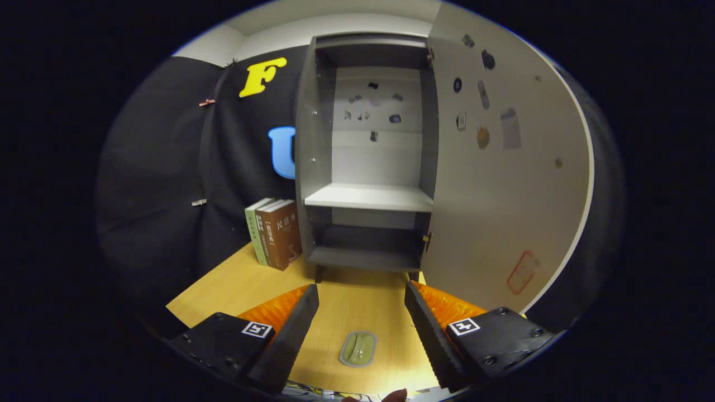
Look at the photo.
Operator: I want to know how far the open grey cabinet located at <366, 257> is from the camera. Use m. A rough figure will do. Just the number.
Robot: 0.29
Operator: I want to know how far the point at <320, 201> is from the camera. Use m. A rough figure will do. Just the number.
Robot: 0.25
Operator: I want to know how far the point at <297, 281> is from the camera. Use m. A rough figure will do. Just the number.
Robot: 0.31
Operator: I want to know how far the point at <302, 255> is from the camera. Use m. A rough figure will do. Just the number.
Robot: 0.39
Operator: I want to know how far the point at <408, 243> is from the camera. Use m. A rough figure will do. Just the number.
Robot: 0.32
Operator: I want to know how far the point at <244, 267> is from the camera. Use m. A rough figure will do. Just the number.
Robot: 0.32
